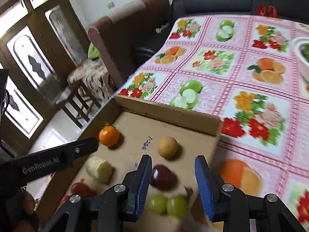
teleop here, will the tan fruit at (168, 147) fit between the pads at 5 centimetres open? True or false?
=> True.
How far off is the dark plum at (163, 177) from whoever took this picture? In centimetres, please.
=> Looks like 16.3 centimetres.
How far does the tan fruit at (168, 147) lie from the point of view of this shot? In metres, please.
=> 0.186 metres, roughly.
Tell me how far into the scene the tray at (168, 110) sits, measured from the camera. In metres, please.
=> The camera is 0.209 metres from the tray at (168, 110).
